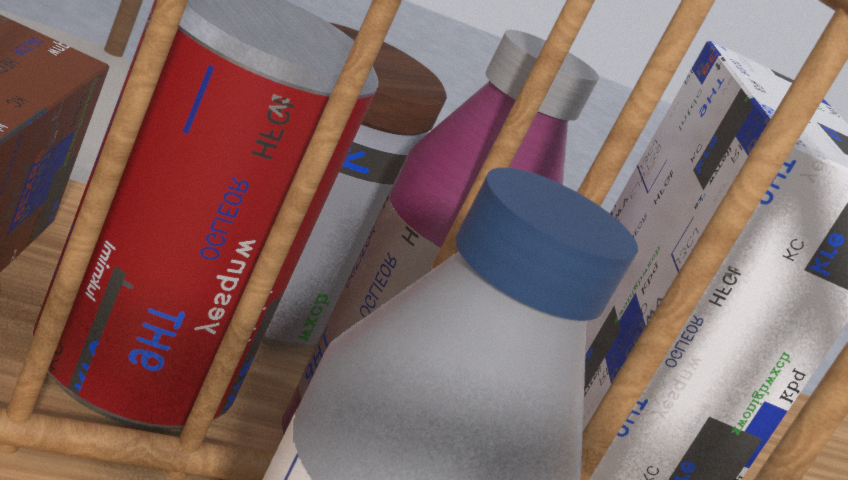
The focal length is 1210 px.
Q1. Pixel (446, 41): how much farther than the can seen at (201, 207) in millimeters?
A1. Approximately 4423 millimeters.

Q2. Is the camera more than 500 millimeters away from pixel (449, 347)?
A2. No.

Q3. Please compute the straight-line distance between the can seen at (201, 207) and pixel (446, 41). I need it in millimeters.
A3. Approximately 4492 millimeters.

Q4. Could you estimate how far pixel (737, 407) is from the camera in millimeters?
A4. Approximately 295 millimeters.

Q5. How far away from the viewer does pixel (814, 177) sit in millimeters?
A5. Approximately 271 millimeters.

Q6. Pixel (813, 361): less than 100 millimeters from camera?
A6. No.

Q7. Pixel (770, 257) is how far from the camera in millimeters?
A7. Approximately 279 millimeters.

